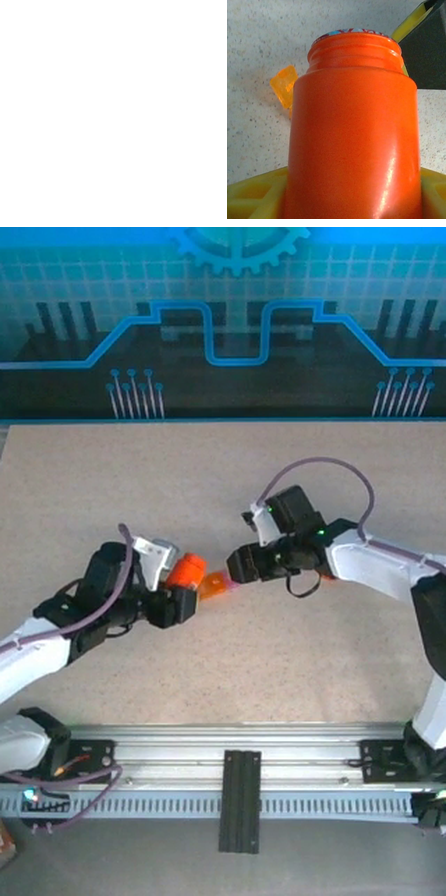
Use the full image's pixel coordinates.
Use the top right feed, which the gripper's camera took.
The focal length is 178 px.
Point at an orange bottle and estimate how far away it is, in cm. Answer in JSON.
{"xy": [352, 137], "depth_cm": 5.2}
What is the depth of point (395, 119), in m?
0.056
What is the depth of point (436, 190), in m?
0.062
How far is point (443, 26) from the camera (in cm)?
11.0
